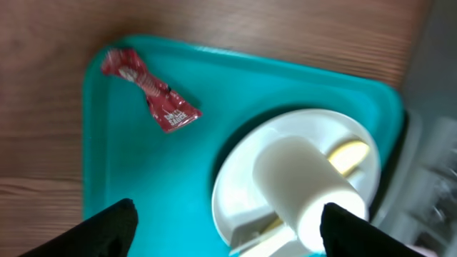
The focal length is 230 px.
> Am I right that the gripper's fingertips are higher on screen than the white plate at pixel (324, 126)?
no
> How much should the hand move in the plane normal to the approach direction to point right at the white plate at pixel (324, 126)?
3.8 inches right; 1.1 inches down
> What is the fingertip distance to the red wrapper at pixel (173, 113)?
approx. 4.7 inches
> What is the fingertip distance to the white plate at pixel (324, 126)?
approx. 6.8 inches
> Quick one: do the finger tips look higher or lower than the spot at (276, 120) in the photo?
lower
